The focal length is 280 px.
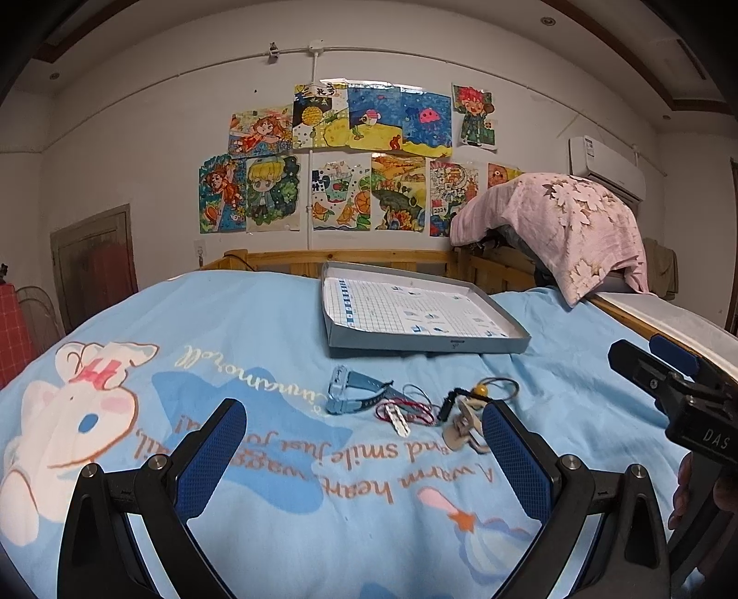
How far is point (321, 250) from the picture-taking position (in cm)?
123.9

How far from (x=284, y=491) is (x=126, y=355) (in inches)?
10.02

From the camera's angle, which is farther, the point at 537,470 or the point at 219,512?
the point at 219,512

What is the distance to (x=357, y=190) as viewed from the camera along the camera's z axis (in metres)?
1.185

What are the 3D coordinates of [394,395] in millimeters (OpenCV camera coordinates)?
(34, 85, 321)

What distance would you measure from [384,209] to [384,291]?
0.817m

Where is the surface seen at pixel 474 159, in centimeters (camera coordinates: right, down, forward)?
(54.2, -80.2, 116.8)

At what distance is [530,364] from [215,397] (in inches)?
16.55

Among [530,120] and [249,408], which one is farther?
[530,120]

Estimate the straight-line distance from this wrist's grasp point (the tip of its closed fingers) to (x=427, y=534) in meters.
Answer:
0.118

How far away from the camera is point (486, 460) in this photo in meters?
0.230

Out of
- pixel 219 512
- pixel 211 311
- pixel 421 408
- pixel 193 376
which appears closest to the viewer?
pixel 219 512

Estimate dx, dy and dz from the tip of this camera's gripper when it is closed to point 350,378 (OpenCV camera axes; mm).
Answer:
(-16, 31, 188)

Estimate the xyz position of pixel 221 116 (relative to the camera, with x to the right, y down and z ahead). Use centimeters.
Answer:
(-68.7, -97.9, 96.4)

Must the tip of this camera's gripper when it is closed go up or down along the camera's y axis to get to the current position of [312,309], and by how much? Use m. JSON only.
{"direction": "up", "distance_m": 0.054}

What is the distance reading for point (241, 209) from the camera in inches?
45.41

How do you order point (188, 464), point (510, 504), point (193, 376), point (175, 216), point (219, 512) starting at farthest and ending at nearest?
point (175, 216) → point (193, 376) → point (510, 504) → point (219, 512) → point (188, 464)

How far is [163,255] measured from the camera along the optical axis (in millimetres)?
1172

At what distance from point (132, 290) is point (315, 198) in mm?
1161

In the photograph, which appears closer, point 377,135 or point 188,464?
point 188,464

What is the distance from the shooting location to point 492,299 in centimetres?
57.0

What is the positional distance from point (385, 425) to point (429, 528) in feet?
0.469

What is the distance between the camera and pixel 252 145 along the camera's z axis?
3.435ft

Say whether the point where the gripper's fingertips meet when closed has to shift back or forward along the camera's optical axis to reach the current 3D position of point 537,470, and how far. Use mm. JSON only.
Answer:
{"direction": "back", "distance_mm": 68}

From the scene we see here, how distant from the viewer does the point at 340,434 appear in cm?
27.2

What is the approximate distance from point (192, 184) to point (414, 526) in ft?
4.902

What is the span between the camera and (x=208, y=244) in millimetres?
1188
